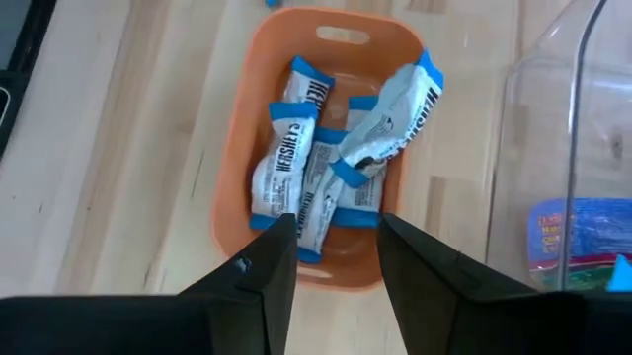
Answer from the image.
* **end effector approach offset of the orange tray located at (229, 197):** 7.0 centimetres
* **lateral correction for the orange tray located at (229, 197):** 5.9 centimetres to the left
